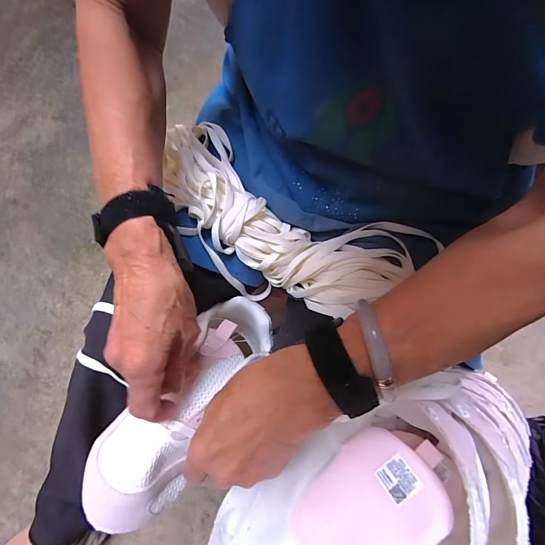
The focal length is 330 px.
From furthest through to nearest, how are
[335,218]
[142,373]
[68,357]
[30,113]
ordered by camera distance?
[30,113], [68,357], [335,218], [142,373]

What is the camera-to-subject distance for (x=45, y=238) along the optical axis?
2.419ft

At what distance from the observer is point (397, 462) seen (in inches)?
9.51

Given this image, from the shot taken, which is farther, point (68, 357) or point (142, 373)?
point (68, 357)

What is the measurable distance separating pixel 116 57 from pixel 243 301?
24.6 cm

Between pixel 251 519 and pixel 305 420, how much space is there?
0.104m

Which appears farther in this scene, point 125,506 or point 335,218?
point 335,218

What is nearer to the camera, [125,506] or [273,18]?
[273,18]

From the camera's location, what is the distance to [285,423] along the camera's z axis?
210 mm

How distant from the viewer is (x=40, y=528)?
44.2 cm

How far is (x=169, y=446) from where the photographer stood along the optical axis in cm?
27.3

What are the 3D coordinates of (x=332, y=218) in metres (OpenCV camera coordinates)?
(0.064, -0.058, 0.353)

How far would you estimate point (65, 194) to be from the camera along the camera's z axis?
78.4 cm

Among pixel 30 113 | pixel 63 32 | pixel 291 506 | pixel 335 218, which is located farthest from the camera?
pixel 63 32

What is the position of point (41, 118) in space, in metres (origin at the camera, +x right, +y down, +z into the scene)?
(-0.623, -0.413, 0.883)

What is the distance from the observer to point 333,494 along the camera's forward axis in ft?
0.824

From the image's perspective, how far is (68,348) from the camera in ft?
2.082

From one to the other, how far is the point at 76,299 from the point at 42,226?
214mm

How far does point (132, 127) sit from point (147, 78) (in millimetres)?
51

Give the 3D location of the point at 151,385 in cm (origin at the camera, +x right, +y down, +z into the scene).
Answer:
(-8.7, 8.1, 23.3)

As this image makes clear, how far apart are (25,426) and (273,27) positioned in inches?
28.78

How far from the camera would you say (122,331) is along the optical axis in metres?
0.229

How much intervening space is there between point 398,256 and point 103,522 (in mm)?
336
